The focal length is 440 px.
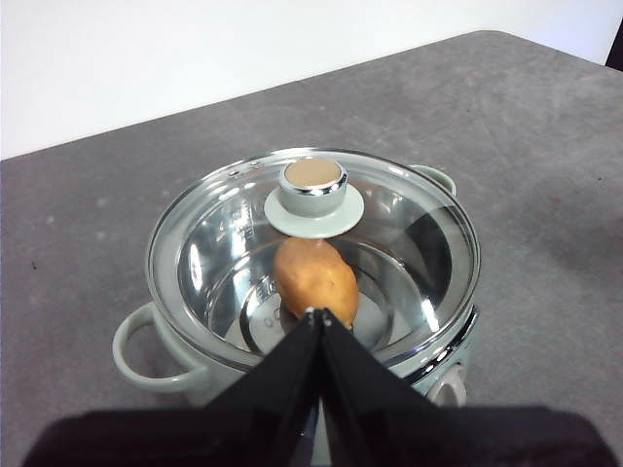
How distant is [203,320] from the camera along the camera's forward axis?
0.945ft

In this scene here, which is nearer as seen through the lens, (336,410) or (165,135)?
(336,410)

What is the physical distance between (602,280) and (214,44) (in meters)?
0.670

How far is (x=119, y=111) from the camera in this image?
2.407ft

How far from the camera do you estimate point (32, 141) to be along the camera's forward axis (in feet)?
2.259

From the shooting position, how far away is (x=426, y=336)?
0.873 feet

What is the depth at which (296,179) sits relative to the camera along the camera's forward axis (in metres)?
0.287

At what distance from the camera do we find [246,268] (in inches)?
16.36

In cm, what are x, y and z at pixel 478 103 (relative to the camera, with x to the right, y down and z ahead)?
(28.2, -23.3, 78.8)

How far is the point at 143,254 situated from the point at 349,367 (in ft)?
1.563

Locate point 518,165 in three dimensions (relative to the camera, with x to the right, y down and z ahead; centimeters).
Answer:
(28.6, -9.9, 63.7)

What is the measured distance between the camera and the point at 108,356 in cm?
41.7

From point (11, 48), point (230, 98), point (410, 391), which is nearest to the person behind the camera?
point (410, 391)

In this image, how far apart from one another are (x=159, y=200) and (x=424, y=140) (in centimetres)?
40.7

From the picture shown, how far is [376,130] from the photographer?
2.372ft

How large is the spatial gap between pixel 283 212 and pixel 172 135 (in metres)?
0.499

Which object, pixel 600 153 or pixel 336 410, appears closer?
pixel 336 410

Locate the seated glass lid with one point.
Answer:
(414, 229)
